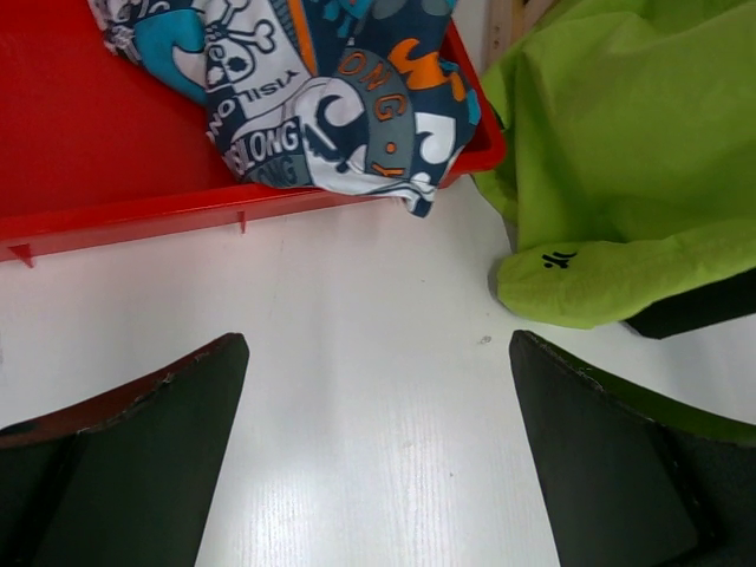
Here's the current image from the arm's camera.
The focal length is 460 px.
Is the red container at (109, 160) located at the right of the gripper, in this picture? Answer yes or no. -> no
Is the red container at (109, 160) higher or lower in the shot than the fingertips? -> higher
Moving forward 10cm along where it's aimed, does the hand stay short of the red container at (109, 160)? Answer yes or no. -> yes
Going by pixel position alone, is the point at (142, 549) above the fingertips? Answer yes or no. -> no
